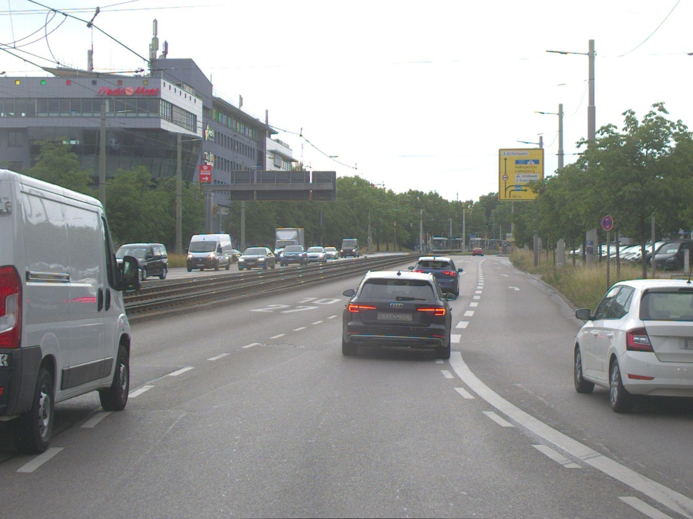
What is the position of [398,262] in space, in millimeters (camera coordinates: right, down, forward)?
(804, 41, 23136)

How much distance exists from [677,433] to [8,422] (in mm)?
7275

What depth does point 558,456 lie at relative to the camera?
1281 cm

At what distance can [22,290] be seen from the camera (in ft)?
34.6

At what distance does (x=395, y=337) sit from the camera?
2310cm

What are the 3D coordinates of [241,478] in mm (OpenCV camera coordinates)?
(-795, 1642, 11200)

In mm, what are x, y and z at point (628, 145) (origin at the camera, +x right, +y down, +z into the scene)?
(8096, -3260, 42657)

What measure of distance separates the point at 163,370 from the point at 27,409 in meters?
11.1

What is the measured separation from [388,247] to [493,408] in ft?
20.7

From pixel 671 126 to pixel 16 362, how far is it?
1355 inches

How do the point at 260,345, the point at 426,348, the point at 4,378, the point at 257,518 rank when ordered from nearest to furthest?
1. the point at 257,518
2. the point at 4,378
3. the point at 426,348
4. the point at 260,345

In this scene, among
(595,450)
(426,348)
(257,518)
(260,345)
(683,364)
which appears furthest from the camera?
(260,345)

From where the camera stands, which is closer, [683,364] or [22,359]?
[22,359]

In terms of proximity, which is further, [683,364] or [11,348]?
[683,364]

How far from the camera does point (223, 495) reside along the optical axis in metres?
10.4

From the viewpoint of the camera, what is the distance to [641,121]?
42.8 meters

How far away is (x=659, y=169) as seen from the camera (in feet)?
141

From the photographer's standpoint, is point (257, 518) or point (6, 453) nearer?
point (257, 518)

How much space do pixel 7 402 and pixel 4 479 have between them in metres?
0.82

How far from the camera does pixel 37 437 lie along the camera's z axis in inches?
437

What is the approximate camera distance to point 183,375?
68.8ft

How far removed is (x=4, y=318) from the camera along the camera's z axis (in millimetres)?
10285

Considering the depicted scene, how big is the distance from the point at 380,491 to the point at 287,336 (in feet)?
68.7
